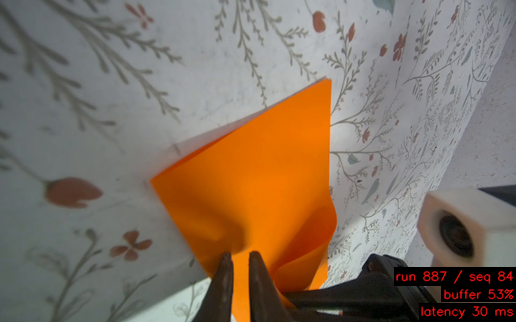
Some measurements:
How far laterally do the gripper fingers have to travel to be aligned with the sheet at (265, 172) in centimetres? Around 1.2 cm right.
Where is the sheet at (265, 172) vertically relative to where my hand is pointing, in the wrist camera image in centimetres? Just 4.2 cm up.
